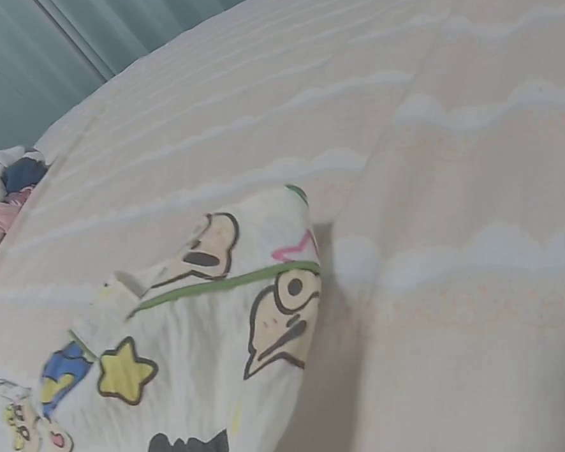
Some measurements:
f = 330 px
further back: point (x=499, y=396) or point (x=354, y=0)	point (x=354, y=0)
3D dist point (x=499, y=396) to point (x=198, y=327) (m)	0.087
more distant of point (x=86, y=241) / point (x=130, y=26)	point (x=130, y=26)
